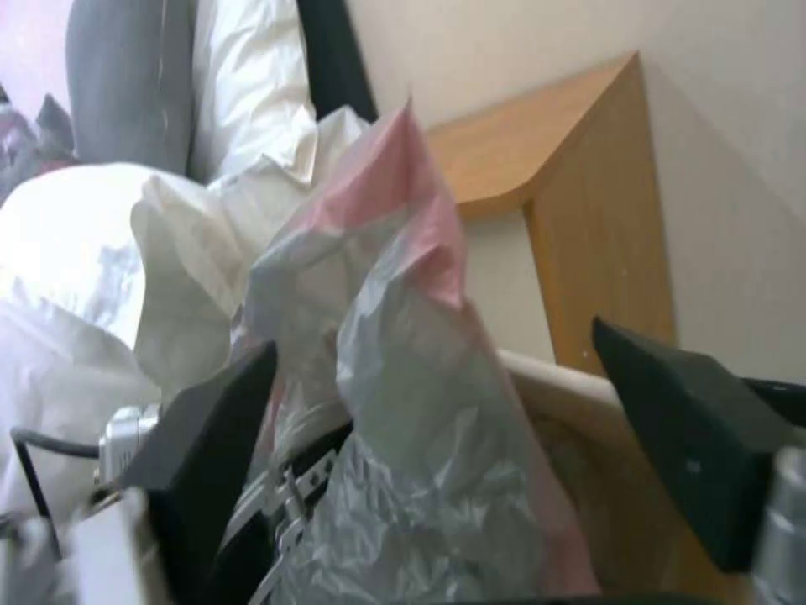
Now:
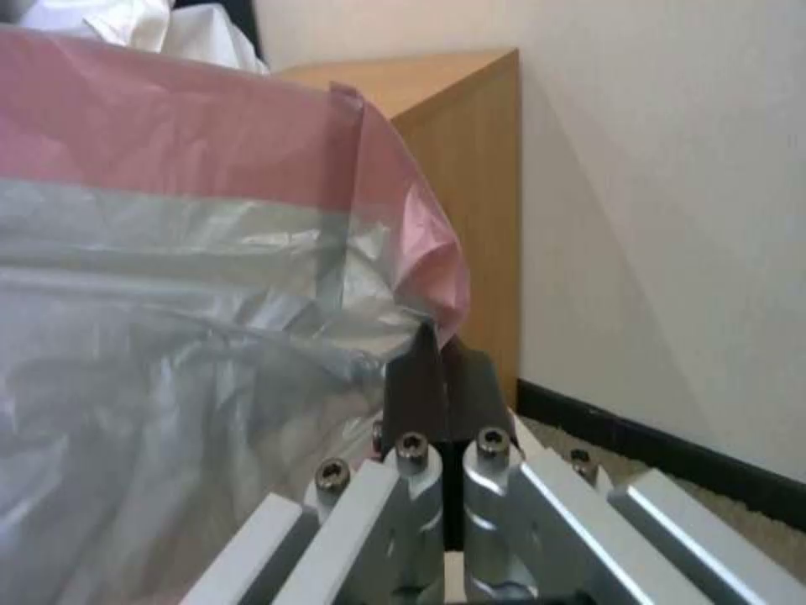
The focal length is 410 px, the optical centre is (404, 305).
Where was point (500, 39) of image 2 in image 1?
[620, 46]
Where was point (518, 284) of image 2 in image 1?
[666, 273]
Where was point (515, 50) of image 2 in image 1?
[635, 54]
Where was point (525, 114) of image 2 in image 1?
[652, 108]
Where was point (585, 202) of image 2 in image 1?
[733, 172]
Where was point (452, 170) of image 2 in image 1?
[600, 181]
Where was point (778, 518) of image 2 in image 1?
out of view
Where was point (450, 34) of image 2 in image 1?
[563, 61]
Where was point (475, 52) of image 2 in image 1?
[592, 68]
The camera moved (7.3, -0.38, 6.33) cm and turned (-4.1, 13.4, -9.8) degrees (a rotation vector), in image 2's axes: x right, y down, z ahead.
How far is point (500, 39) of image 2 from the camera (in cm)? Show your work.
Match in image 1: (620, 46)
Lens distortion: small, but non-square pixels can throw off triangulation
Depth by eye ~ 51.3 cm
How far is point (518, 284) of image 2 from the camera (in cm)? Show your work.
Match in image 1: (666, 273)
Lens distortion: small
With the camera's turn undone = (666, 273) rotated by (4.1, -13.4, 9.8) degrees = (551, 281)
Parallax in x = 551 - 518 = 33 px
Pixels from centre = 551 - 404 = 147 px
Depth = (focal length * move right - pixels from centre * move ahead) / parallax = (410 * 7.3 - 147 * 6.33) / 33 = (2993 - 930.51) / 33 = 2062.49 / 33 = 62.5 cm
